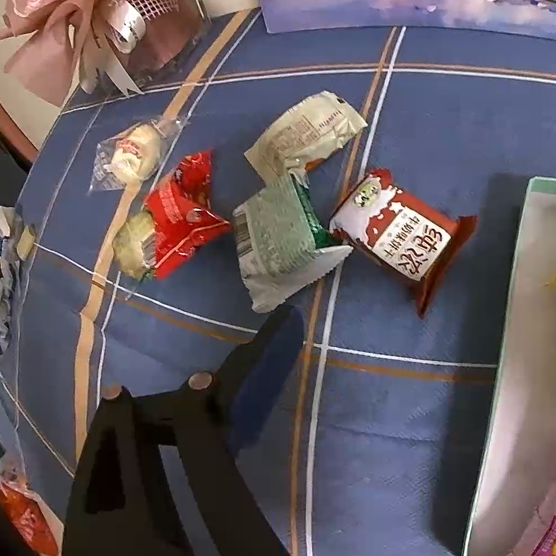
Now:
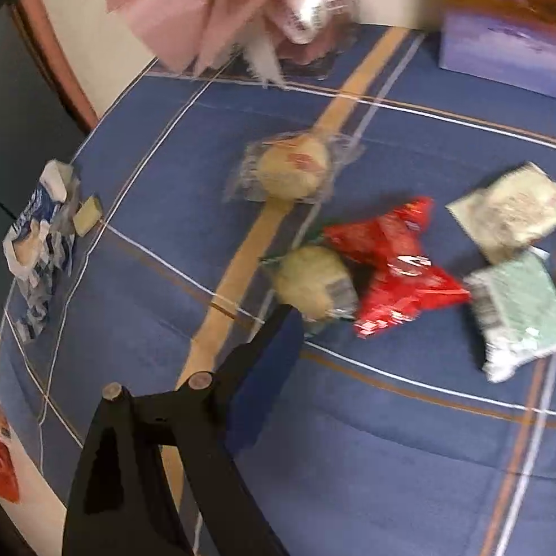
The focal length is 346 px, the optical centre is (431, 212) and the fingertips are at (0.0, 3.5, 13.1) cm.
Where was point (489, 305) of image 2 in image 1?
[245, 232]
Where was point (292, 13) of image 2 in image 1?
[116, 31]
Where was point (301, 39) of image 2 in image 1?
[125, 49]
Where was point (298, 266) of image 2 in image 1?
[128, 232]
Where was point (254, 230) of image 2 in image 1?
[117, 213]
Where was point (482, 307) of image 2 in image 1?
[239, 236]
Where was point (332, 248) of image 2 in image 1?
[148, 210]
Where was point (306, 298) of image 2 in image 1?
[130, 256]
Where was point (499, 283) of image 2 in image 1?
[253, 209]
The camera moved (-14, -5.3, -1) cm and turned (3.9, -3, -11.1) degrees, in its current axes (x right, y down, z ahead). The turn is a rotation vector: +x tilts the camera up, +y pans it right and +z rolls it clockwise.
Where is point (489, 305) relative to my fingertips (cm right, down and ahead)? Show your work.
Same point in image 1: (245, 232)
Lens distortion: too large to triangulate
Estimated depth ≈ 20.1 cm
Right of the camera ≈ 3.5 cm
Down from the camera ≈ 5.6 cm
Offset = (right, down, depth) - fingertips = (3.5, 5.6, 20.1) - (0.0, 3.5, 13.1) = (3.5, 2.1, 7.0) cm
Between the fingers? no
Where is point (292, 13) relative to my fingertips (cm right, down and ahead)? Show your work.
Same point in image 1: (116, 31)
Lens distortion: too large to triangulate
Estimated depth ≈ 22.2 cm
Right of the camera ≈ -10.8 cm
Down from the camera ≈ -15.6 cm
Offset = (right, down, depth) - fingertips = (-10.8, -15.6, 22.2) - (0.0, 3.5, 13.1) = (-10.8, -19.1, 9.1) cm
Between the fingers? no
